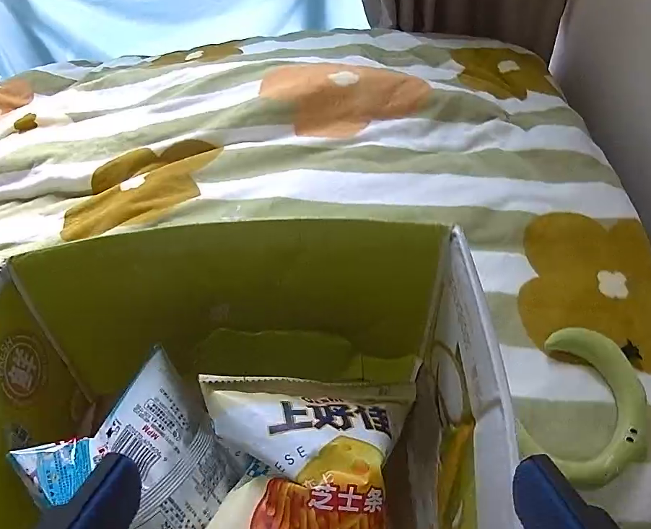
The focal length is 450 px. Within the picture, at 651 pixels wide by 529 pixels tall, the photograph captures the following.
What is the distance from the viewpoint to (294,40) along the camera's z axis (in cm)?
93.0

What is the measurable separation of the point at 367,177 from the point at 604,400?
424 millimetres

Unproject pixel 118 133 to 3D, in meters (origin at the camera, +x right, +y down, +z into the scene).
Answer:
(-0.381, -0.257, 0.739)

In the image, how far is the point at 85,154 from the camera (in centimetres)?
72.0

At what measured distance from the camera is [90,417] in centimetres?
24.8

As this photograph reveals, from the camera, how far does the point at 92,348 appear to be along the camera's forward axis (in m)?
0.24

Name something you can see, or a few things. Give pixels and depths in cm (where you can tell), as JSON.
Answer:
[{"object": "cheese-stick bag", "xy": [316, 491], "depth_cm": 15.7}, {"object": "blue-and-white snack bag", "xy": [157, 455], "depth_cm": 17.1}, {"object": "green cardboard box", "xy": [251, 274], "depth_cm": 21.4}, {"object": "green ring", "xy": [612, 411]}]

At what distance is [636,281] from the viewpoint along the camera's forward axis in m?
0.47

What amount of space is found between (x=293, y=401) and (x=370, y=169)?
0.49m

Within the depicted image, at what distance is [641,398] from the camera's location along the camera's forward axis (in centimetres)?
37.2

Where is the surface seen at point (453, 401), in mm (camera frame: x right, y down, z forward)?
(54, 57, 175)

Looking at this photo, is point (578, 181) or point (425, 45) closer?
point (578, 181)

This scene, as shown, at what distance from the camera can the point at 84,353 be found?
0.779 ft

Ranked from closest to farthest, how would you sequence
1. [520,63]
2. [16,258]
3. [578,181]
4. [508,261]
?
[16,258]
[508,261]
[578,181]
[520,63]

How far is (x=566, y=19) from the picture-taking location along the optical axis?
0.87 m

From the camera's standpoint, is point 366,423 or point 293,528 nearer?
point 293,528

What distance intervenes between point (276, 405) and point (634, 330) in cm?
46.8

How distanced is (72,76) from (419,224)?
3.795 ft
